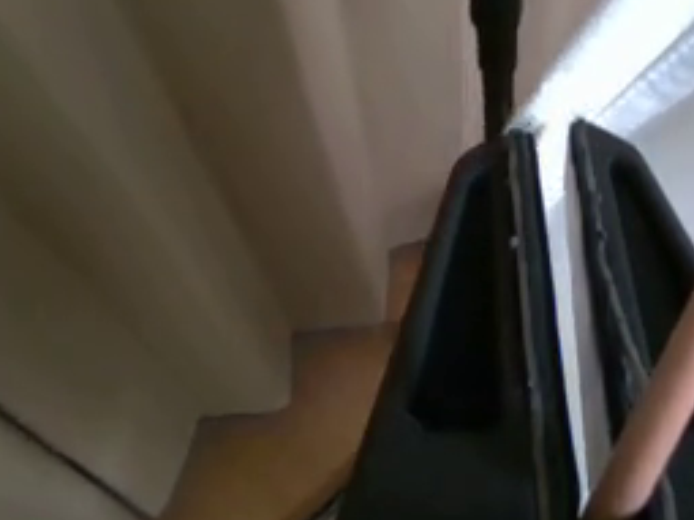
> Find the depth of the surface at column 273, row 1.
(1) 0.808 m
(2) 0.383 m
(1)
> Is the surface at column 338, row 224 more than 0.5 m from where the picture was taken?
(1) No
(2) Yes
(2)
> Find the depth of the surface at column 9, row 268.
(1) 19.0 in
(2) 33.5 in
(2)
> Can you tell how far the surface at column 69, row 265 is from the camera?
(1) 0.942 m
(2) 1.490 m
(1)
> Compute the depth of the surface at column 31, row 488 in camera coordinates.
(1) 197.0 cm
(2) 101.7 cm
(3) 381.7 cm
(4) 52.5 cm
(2)
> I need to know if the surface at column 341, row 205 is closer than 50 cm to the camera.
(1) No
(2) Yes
(1)
